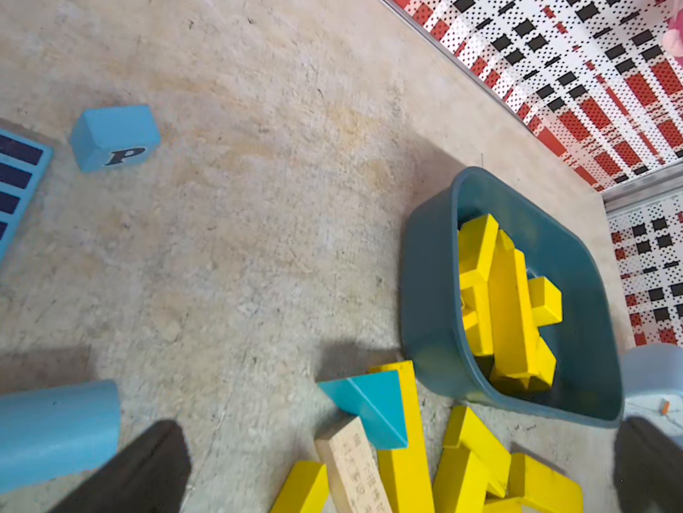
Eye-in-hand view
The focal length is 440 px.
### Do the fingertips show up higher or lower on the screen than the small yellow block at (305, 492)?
higher

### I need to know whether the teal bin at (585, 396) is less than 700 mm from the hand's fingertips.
yes

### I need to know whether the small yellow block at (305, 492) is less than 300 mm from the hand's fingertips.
yes

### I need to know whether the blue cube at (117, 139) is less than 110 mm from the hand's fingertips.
no

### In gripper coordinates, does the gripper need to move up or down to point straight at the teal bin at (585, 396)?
down

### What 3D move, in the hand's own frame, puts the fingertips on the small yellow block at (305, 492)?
44 mm to the left / 130 mm down / 67 mm forward

